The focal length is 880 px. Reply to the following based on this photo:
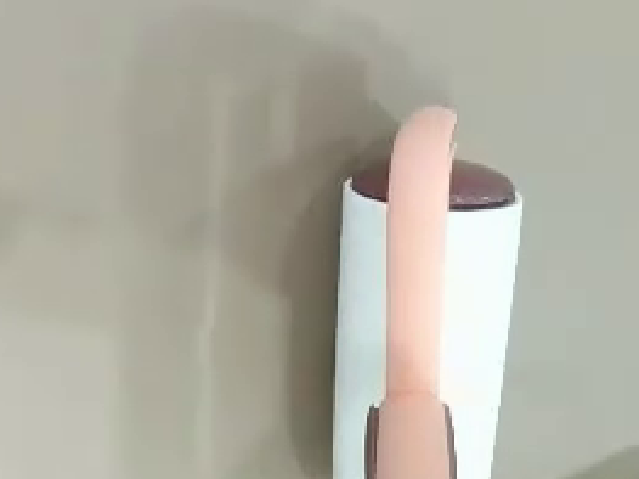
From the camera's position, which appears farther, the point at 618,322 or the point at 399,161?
the point at 618,322

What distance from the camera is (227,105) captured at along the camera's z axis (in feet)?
0.659

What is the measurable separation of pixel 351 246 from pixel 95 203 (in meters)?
0.059

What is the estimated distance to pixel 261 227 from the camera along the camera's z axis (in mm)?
217

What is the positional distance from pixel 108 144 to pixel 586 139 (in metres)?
0.160

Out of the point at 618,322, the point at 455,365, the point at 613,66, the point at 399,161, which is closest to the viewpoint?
the point at 399,161

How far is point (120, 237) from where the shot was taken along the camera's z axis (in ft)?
0.642

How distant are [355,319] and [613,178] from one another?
13.3 centimetres

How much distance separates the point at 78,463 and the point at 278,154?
0.089 meters

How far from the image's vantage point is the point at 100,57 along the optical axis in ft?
0.591

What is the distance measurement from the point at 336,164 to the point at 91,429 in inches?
3.53

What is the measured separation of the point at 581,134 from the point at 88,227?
0.163m

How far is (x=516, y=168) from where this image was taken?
0.858 ft

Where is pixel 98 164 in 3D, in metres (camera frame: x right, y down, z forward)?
(-0.048, -0.017, 0.188)

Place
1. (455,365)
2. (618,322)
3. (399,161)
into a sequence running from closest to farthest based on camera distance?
(399,161)
(455,365)
(618,322)

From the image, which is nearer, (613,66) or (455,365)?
(455,365)

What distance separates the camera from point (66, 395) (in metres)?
0.199

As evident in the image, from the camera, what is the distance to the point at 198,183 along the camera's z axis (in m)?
0.203

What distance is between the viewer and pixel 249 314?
22.3 cm

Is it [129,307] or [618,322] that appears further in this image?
[618,322]

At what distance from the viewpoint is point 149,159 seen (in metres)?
0.194

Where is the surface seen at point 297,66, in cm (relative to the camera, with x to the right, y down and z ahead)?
(-0.6, -4.1, 20.8)

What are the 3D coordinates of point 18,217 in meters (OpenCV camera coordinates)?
(-0.064, -0.005, 0.180)
